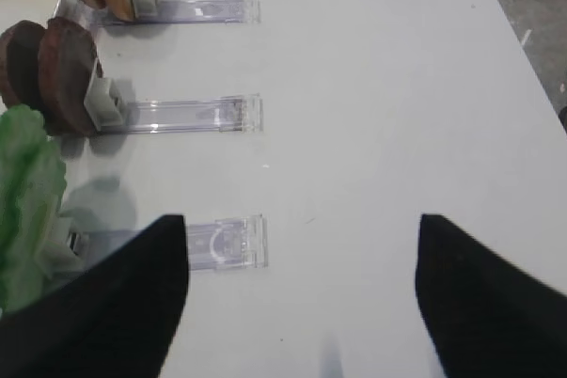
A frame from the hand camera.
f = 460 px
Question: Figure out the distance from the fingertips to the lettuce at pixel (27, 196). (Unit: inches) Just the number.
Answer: 7.1

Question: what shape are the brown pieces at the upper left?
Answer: flat, roundish discs

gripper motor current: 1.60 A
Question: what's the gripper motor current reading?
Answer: The gripper motor current is 1.60 A.

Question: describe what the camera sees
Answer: Two dark gripper fingers over a white surface with clear plastic strips, and brown discs and a green leafy piece held in white clips on the left.

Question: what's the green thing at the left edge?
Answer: looks like a toy lettuce leaf

